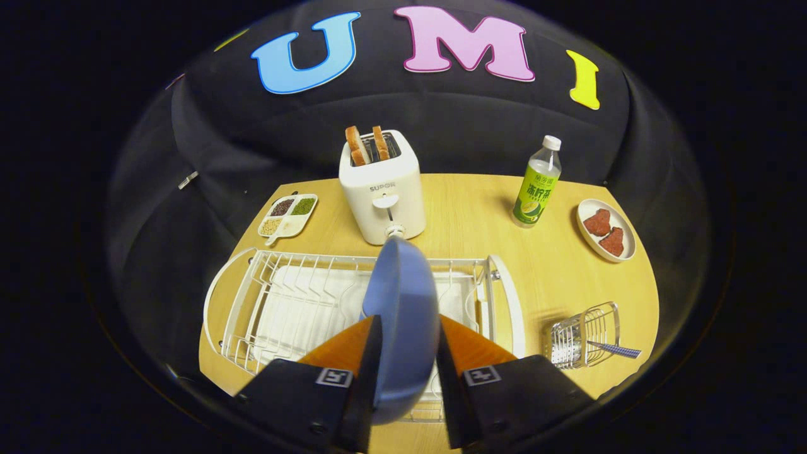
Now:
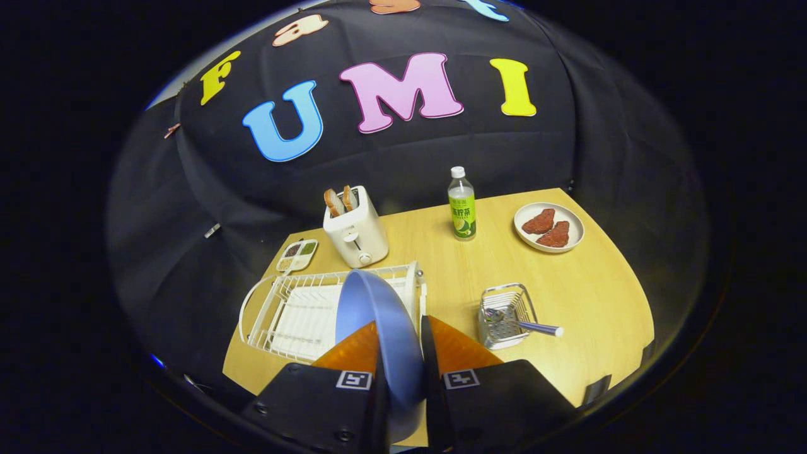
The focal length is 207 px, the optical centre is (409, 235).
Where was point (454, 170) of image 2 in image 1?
[549, 139]
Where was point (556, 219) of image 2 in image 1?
[611, 224]
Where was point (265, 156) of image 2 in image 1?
[266, 88]
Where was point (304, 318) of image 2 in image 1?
[299, 318]
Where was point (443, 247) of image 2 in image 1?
[499, 231]
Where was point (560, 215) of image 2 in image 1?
[614, 220]
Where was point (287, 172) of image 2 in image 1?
[291, 107]
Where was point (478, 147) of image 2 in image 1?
[538, 121]
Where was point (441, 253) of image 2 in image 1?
[496, 239]
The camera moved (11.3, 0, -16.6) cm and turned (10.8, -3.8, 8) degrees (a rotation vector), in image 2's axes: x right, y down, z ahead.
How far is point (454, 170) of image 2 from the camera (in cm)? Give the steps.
Match in image 1: (549, 139)
Lens distortion: too large to triangulate
Depth ≈ 41.5 cm
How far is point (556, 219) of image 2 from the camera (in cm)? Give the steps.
Match in image 1: (611, 224)
Lens distortion: too large to triangulate
Depth ≈ 47.6 cm
